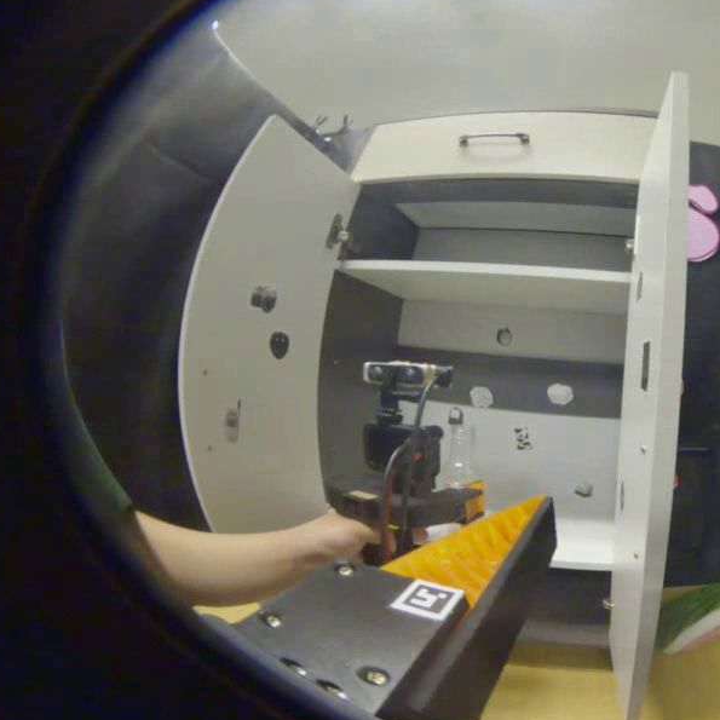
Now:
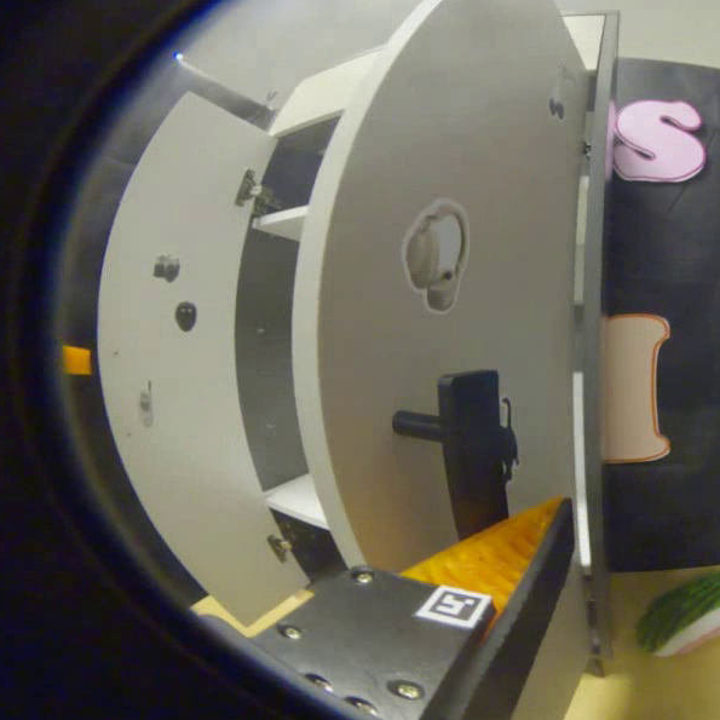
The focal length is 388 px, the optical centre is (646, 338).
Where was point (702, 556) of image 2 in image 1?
[698, 577]
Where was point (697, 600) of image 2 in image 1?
[700, 603]
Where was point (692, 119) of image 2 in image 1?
[711, 202]
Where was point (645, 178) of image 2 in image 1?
hidden
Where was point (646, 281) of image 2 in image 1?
hidden
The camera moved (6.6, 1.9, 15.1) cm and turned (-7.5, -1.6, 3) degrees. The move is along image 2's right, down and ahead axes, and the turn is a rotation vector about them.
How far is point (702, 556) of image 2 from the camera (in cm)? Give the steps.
Match in image 1: (698, 577)
Lens distortion: too large to triangulate
Depth ≈ 74.2 cm
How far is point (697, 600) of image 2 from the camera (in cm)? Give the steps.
Match in image 1: (700, 603)
Lens distortion: too large to triangulate
Depth ≈ 50.6 cm
